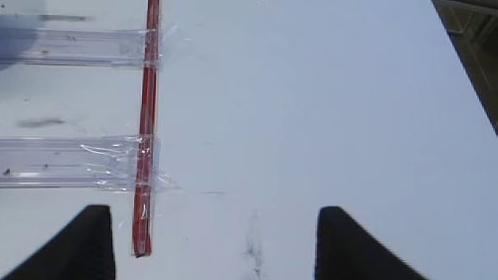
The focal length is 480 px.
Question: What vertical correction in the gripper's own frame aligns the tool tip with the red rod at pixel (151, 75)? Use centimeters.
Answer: down by 4.2

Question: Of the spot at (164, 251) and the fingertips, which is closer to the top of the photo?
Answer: the fingertips

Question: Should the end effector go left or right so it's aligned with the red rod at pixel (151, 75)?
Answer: left

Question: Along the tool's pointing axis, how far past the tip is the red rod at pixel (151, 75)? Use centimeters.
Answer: 24.2

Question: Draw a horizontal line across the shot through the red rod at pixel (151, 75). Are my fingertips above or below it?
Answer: below

